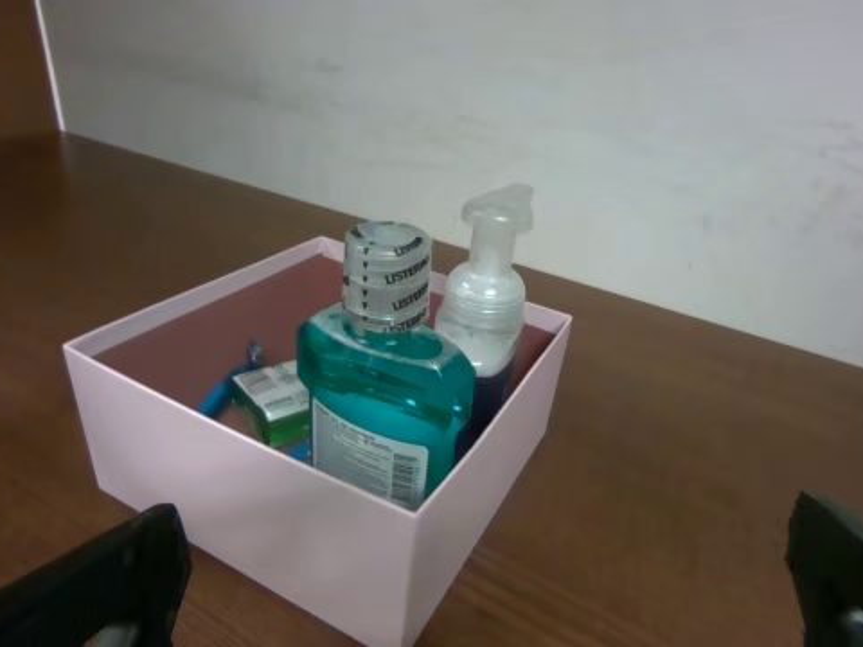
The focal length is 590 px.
Is the mouthwash bottle at pixel (387, 374) sitting left or right of the fingertips?
Left.

How far forward, along the gripper's axis, is the mouthwash bottle at pixel (387, 374) from the tips of the jaws?
120 millimeters.

